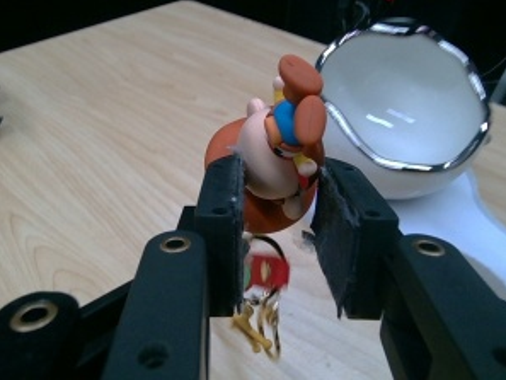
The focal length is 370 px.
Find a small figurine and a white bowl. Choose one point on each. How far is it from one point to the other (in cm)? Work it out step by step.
Small figurine: pixel (273, 137), depth ≈ 9.4 cm
White bowl: pixel (404, 94), depth ≈ 31.3 cm
Offset across the image ≈ 13.8 cm
Depth offset = 31.3 - 9.4 = 21.9 cm
Distance = sqrt(offset across the image^2 + depth offset^2) = sqrt(13.8^2 + 21.9^2) = 25.9 cm
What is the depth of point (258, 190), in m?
0.107
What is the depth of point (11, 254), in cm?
26.4
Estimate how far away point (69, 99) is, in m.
0.426
